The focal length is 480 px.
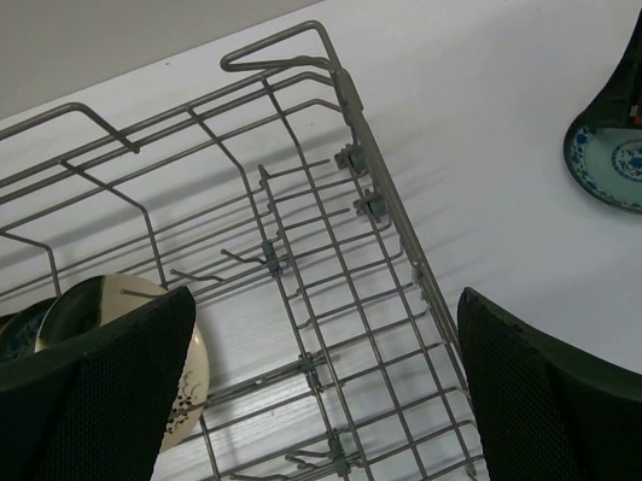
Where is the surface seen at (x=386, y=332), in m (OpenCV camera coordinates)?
(0.064, 0.089, 0.456)

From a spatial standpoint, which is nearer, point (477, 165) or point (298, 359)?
point (298, 359)

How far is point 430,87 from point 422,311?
248mm

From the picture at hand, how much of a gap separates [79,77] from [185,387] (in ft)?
1.231

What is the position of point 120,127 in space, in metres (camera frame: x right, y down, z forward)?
(-0.231, -0.130, 0.553)

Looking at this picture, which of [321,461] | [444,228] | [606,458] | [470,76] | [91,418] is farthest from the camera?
[470,76]

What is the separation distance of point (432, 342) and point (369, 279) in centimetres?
8.6

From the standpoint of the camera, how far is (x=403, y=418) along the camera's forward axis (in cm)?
43.1

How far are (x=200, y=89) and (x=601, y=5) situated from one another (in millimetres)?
468

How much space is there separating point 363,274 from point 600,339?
0.758 feet

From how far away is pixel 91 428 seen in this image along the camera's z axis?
90mm

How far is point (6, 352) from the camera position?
359mm

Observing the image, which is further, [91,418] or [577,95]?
[577,95]

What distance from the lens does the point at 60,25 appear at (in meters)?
0.485

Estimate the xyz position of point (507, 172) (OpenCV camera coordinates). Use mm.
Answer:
(194, -70, 483)

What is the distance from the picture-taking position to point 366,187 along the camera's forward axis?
0.494 m

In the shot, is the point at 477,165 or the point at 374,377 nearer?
the point at 374,377

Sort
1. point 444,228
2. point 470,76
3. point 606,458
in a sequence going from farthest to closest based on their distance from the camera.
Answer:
point 470,76 > point 444,228 > point 606,458

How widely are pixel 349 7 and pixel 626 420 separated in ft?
1.920

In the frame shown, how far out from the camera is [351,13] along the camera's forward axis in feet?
1.828

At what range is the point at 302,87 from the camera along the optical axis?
0.538 m

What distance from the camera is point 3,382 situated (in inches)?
3.08

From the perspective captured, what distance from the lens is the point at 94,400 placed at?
92 millimetres
